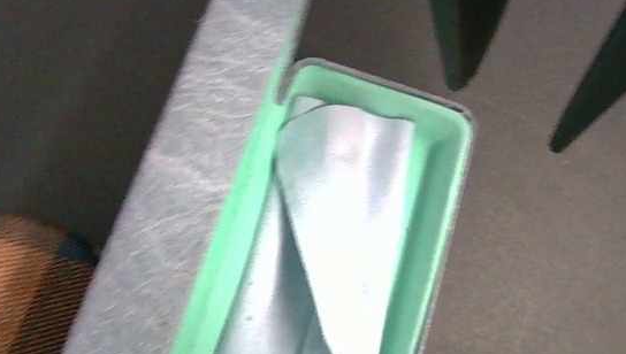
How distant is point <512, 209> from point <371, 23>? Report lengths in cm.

9.0 centimetres

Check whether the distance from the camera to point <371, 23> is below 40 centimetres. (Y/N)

Y

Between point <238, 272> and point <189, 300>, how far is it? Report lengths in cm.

6.8 centimetres

